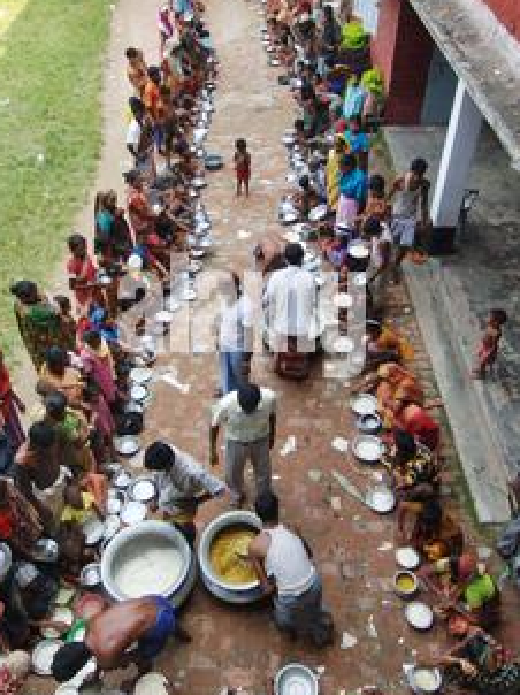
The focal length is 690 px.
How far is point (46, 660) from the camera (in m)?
5.414
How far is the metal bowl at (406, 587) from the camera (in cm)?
577.7
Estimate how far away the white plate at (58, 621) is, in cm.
562.7
